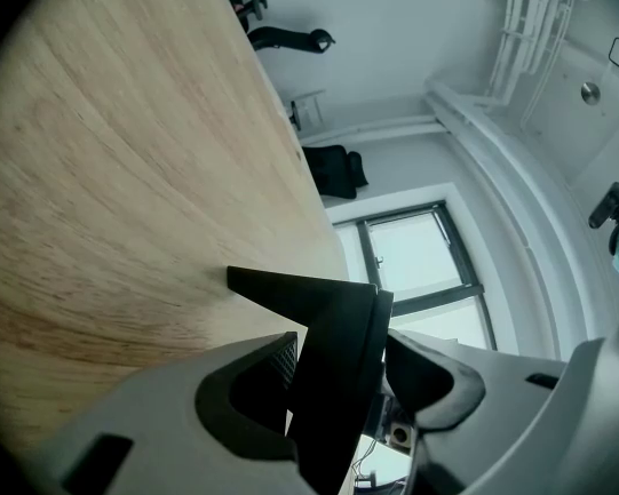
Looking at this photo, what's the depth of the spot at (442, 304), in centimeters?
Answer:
Looks like 116 cm.
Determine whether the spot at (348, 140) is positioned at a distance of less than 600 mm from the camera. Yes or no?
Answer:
no
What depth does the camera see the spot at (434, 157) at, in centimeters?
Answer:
Around 141 cm.
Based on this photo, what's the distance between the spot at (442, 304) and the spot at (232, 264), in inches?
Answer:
approx 64 in
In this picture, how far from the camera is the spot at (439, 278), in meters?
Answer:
1.30 m, roughly.
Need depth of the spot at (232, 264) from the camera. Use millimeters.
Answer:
Around 132 mm.
